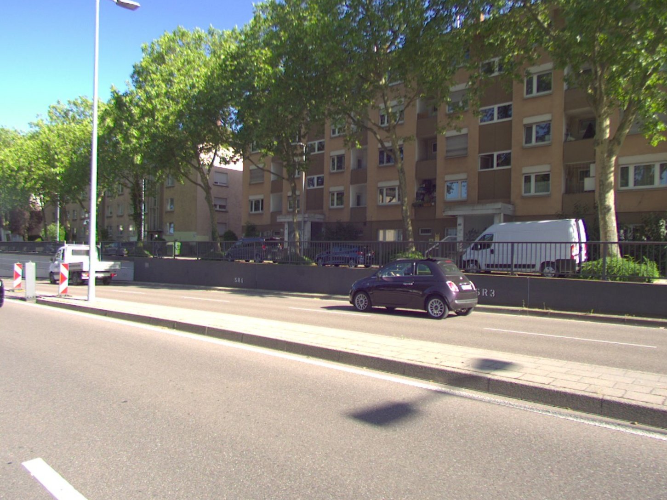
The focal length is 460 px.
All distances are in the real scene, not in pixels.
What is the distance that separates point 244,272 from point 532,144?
17472 mm

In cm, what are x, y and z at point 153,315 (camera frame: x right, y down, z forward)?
(-373, 132, 942)

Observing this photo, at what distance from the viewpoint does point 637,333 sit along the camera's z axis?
31.5ft

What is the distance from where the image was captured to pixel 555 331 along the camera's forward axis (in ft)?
31.7

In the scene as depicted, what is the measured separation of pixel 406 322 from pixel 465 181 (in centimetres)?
1994

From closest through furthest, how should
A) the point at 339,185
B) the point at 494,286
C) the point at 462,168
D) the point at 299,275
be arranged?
the point at 494,286
the point at 299,275
the point at 462,168
the point at 339,185

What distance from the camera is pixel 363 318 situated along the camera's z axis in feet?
37.2

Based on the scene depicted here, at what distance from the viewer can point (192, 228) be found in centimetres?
4896

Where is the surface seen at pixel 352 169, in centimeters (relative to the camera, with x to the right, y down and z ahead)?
(143, -595, 3495)

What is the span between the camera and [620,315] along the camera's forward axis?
11714 millimetres

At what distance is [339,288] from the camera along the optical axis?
17.7 m

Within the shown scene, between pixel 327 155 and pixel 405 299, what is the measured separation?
26.0 metres

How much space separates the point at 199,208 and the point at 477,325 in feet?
140

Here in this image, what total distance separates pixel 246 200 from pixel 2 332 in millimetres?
34887

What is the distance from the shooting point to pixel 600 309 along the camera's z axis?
11978mm

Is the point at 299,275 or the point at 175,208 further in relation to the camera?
the point at 175,208

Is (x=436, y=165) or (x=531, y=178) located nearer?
(x=531, y=178)

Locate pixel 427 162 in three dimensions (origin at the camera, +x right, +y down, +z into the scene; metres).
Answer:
(6.20, -5.62, 30.45)

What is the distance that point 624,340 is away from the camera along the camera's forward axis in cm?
846

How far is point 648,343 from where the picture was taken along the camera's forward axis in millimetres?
8206

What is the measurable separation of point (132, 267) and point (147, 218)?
28026mm

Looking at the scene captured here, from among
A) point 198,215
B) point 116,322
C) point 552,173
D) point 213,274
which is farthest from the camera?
point 198,215
